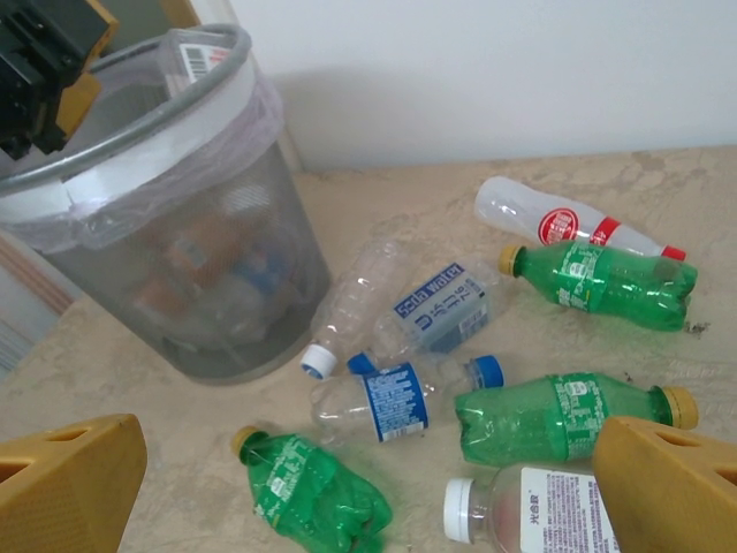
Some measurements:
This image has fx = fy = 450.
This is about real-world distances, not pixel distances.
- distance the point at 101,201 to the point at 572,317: 0.40 m
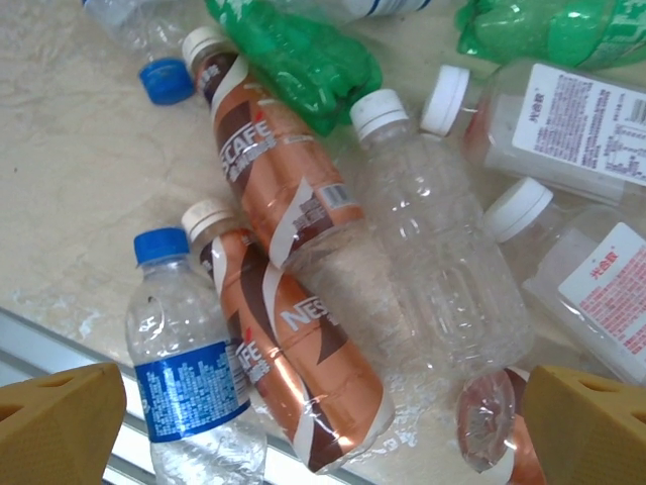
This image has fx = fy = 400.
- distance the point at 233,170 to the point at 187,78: 0.09 m
